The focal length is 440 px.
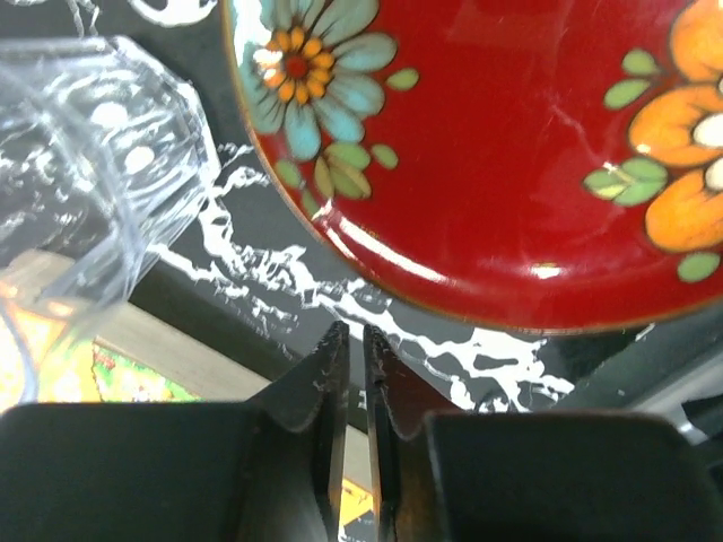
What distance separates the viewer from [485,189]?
12.6 cm

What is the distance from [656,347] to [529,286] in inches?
2.52

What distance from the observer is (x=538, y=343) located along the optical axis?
0.163 metres

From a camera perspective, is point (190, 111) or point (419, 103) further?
point (190, 111)

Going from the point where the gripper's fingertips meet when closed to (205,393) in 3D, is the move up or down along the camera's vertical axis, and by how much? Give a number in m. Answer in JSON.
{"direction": "down", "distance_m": 0.033}

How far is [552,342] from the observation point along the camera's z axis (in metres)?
0.161

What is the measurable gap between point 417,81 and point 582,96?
4.1cm

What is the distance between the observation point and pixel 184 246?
0.179 metres

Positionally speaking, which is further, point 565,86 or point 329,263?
point 329,263

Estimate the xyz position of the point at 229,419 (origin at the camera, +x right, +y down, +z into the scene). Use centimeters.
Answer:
(-1.2, 1.3, 3.9)

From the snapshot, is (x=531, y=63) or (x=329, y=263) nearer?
(x=531, y=63)

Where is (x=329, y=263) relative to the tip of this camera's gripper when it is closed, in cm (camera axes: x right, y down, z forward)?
(-1.1, -2.4, 1.6)

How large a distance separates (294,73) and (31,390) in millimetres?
207

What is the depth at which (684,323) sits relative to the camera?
5.77 inches

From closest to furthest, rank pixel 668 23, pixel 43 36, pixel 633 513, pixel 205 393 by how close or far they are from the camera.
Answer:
pixel 633 513, pixel 668 23, pixel 43 36, pixel 205 393

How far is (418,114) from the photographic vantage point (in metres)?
0.121

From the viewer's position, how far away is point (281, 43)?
4.43 inches

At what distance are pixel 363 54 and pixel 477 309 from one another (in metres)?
0.079

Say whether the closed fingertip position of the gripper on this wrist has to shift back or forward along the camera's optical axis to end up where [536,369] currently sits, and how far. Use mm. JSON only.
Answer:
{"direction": "forward", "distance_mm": 21}

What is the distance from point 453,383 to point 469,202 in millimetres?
88

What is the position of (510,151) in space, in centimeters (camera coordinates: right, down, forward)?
(4.0, -3.4, 12.0)

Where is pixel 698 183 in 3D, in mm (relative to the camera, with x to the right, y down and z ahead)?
(85, -23, 111)

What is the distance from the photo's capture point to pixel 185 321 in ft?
0.673

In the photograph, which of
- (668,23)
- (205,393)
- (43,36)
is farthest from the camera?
(205,393)

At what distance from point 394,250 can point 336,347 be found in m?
0.036

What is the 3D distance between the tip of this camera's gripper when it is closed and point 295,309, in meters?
0.043

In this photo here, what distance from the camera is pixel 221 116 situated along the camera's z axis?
0.143m
